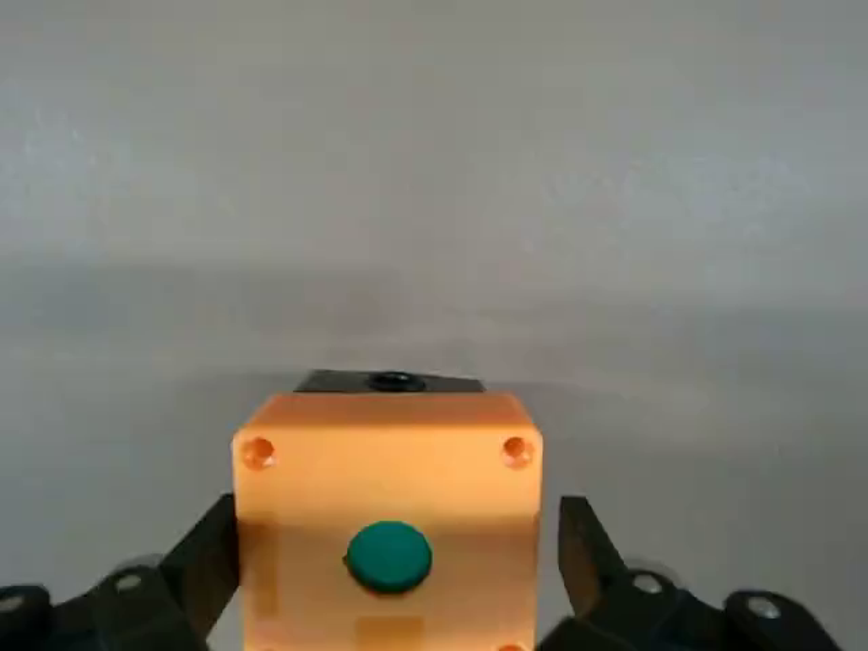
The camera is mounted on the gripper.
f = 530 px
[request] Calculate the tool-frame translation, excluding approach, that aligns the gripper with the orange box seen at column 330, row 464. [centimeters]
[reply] left by 1.6 cm, up by 2.4 cm
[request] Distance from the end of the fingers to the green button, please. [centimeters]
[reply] 3.4 cm
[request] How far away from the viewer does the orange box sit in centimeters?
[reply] 12.1 cm
